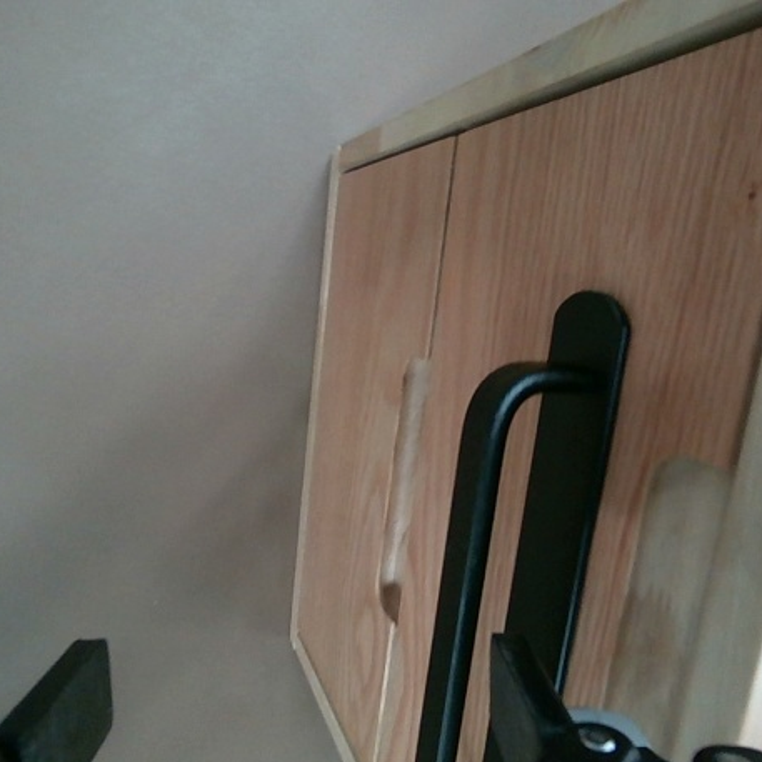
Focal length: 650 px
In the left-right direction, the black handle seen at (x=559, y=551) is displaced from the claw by 7.5 cm to the right.
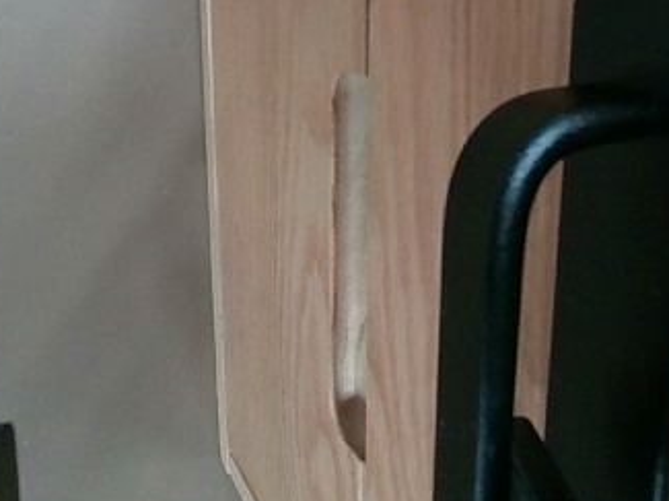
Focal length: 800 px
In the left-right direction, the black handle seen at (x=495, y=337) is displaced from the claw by 4.1 cm to the right.
